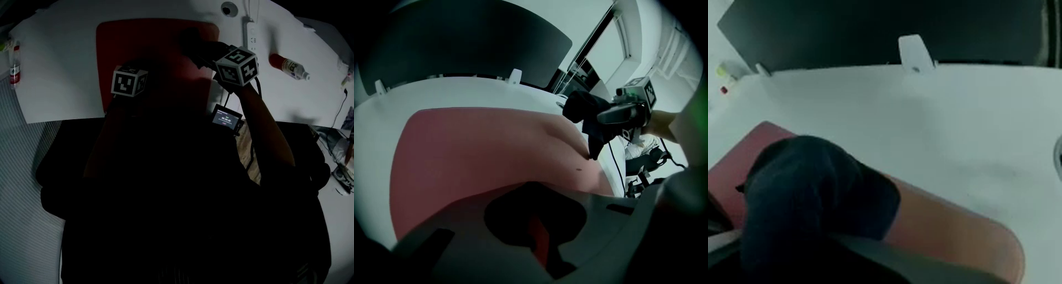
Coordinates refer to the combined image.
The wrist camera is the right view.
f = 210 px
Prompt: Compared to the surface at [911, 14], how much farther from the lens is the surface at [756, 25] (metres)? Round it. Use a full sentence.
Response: How much farther the surface at [756, 25] is than the surface at [911, 14] from the camera: 0.15m.

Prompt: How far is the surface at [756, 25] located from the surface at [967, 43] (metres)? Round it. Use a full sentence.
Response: From the surface at [756, 25] to the surface at [967, 43] it is 0.46m.

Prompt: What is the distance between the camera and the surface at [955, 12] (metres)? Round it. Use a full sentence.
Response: The camera is separated from the surface at [955, 12] by 0.23m.

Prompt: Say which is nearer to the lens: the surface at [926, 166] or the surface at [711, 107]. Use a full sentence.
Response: From the camera's viewpoint, the closer of the surface at [926, 166] and the surface at [711, 107] is the surface at [926, 166].

